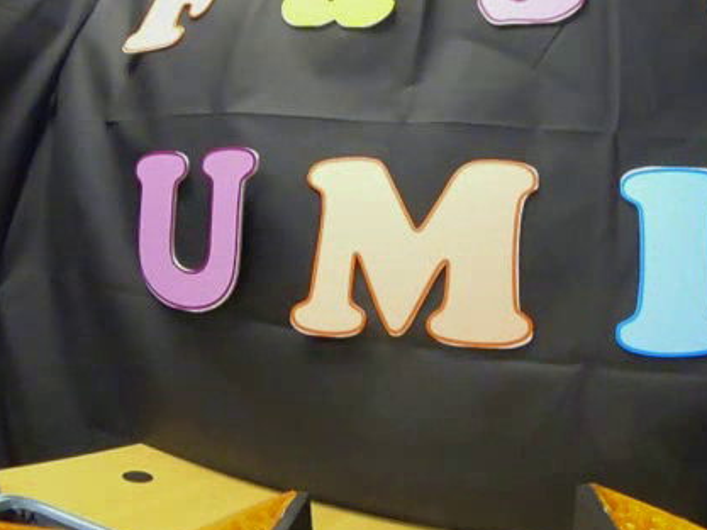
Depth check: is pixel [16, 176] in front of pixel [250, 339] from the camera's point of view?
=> No.
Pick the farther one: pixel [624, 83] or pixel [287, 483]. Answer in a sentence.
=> Of pixel [624, 83] and pixel [287, 483], the one farther from the camera is pixel [287, 483].
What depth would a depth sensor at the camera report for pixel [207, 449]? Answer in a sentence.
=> The z-distance from the camera to pixel [207, 449] is 37.1 in.
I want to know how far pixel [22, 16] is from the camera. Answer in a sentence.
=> The camera sees pixel [22, 16] at a depth of 40.9 in.
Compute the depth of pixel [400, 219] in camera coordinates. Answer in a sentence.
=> Relative to the camera, pixel [400, 219] sits at a depth of 32.4 in.
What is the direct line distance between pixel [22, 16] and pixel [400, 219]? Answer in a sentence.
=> The vector from pixel [22, 16] to pixel [400, 219] has a length of 44.9 in.
